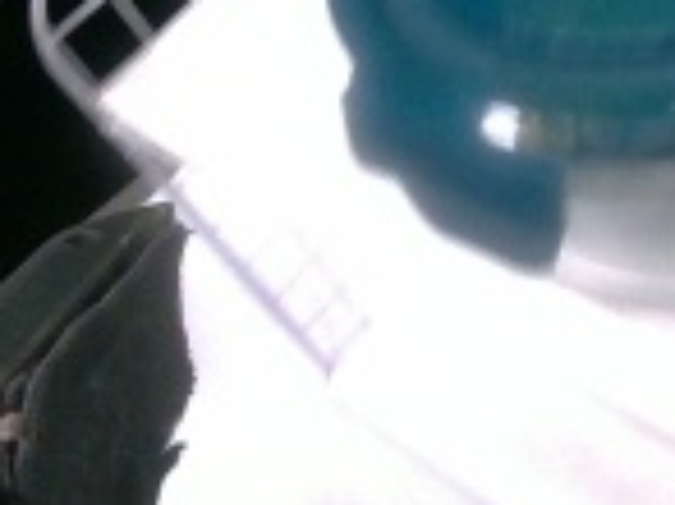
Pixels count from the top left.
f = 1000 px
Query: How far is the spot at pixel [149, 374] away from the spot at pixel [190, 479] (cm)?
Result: 42.4 centimeters
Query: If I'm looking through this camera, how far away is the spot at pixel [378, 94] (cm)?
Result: 18.1 centimeters
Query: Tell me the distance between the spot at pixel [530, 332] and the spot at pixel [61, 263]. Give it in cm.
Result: 37.3 centimeters
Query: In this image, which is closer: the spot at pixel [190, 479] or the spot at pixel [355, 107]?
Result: The spot at pixel [355, 107]
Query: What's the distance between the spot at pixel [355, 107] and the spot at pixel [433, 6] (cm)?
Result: 2.5 centimeters
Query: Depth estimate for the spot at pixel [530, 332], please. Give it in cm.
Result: 44.1 centimeters
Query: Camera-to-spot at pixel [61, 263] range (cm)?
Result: 8.6 centimeters
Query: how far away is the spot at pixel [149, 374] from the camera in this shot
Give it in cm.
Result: 8.6 centimeters
